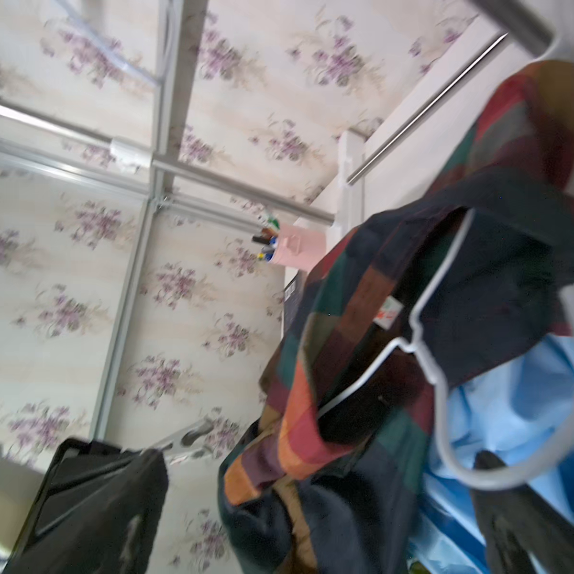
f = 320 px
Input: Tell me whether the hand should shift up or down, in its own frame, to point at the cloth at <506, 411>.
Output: Down.
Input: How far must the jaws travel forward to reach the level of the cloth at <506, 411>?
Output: 2.7 inches.
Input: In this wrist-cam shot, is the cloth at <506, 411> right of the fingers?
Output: Yes.
